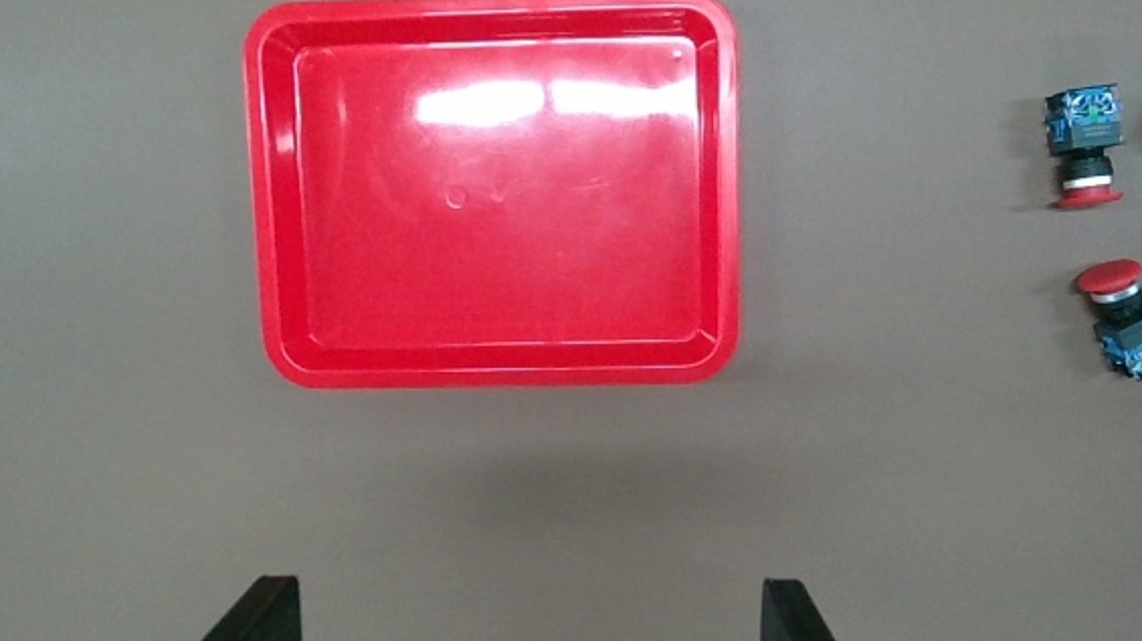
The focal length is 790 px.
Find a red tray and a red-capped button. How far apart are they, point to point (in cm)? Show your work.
Red tray: pixel (498, 174), depth ≈ 55.5 cm
Red-capped button: pixel (1112, 276), depth ≈ 52.7 cm
Gap in the image plane ≈ 42.6 cm
Depth gap = 55.5 − 52.7 = 2.8 cm
Total distance = √(gap in the image plane² + depth gap²) = √(42.6² + 2.8²) = 42.7 cm
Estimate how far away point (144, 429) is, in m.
0.59
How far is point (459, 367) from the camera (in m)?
0.55
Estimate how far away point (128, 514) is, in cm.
59.5
